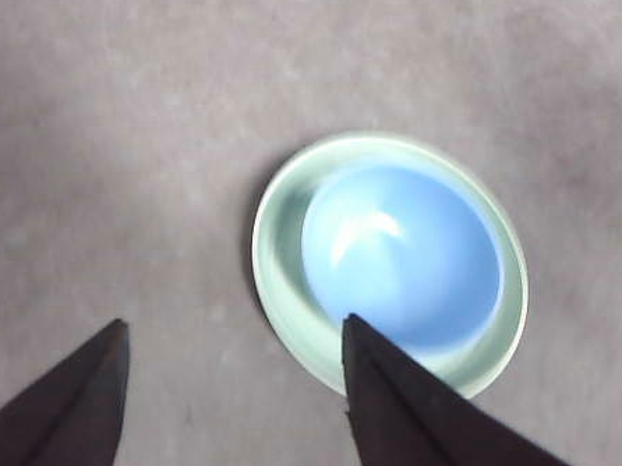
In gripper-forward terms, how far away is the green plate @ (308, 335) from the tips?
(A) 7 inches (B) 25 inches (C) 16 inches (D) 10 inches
D
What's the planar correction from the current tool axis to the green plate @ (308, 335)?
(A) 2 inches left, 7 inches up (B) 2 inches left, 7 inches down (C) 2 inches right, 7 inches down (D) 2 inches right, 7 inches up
C
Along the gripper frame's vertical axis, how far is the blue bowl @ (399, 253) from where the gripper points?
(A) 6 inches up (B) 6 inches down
B
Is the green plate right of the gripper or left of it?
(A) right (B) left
A
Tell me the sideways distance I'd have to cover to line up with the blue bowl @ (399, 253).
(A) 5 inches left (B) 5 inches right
B
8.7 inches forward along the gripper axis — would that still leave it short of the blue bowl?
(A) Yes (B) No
A
